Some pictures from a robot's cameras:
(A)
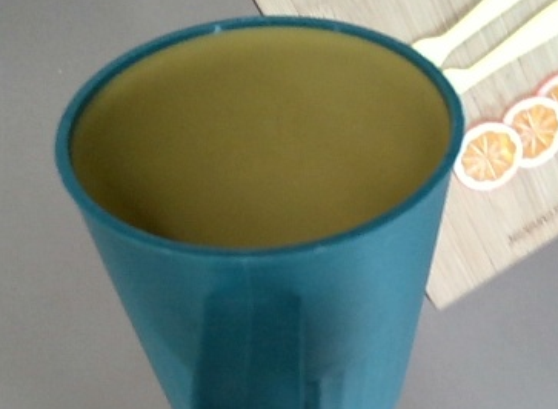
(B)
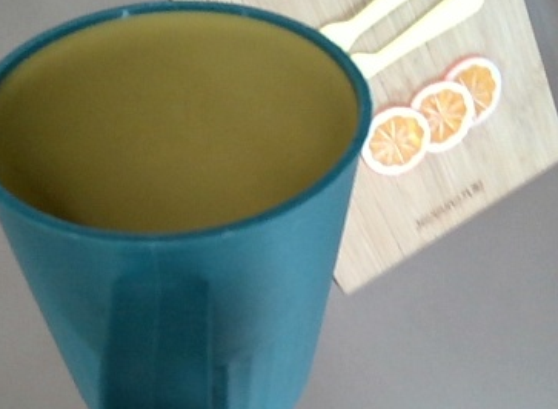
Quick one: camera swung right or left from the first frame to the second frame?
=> Right.
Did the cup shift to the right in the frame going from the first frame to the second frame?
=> No.
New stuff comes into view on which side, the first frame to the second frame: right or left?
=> Right.
